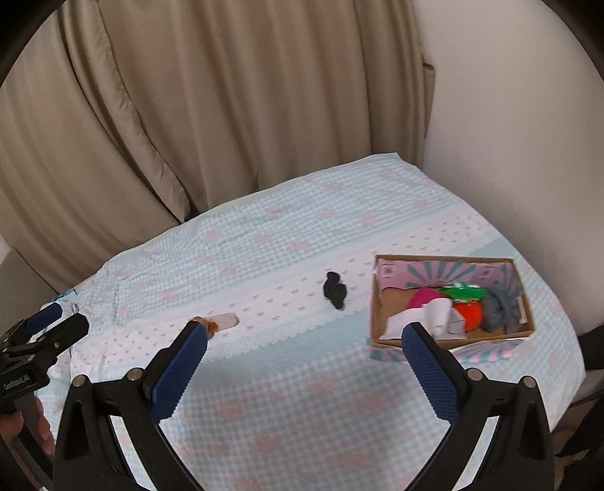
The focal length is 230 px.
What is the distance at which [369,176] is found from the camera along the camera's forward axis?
2.367 ft

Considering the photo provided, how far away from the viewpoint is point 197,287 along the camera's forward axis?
0.588 m

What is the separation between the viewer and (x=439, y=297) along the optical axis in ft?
1.269

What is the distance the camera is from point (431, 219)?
0.589 m

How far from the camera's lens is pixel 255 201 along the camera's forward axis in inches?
28.54

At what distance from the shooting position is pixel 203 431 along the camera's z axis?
34.1 centimetres

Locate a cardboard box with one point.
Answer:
(378, 302)

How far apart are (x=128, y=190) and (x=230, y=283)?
1.821 feet

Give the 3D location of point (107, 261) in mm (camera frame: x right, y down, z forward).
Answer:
(-937, 14, 821)

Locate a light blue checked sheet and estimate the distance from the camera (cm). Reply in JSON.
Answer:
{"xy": [264, 242], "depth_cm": 65.3}

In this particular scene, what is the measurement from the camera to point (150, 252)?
0.730m

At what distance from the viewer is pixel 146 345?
490 mm

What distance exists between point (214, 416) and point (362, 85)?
1072 mm

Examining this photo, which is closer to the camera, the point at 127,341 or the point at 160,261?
the point at 127,341

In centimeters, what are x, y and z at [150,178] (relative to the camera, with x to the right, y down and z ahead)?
(-53.3, -28.1, 65.0)

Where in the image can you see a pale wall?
[510,132]

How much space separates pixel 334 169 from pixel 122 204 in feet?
2.659

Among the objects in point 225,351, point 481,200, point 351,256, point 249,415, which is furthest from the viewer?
point 481,200

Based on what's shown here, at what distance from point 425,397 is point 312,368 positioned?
0.222 metres

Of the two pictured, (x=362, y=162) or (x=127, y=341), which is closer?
(x=127, y=341)
